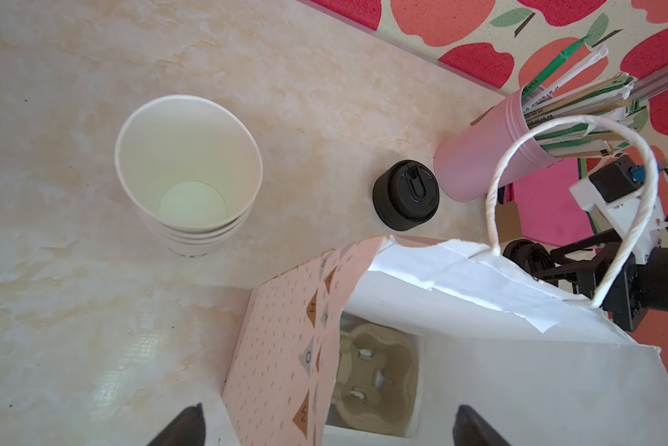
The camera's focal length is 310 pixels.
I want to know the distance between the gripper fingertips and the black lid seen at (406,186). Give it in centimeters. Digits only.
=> 35.0
